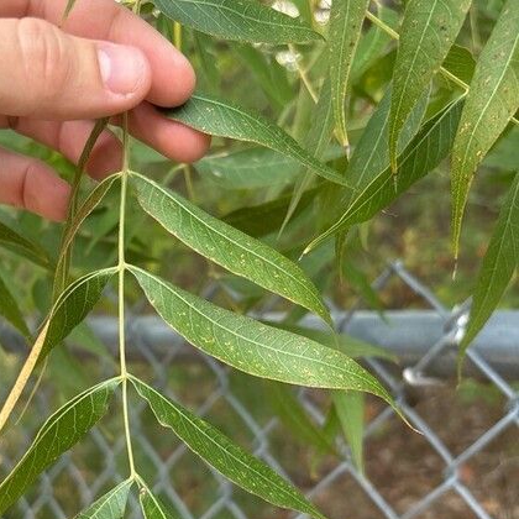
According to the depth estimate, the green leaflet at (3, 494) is 14 inches from the camera.
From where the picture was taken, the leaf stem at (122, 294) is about 15 inches away.
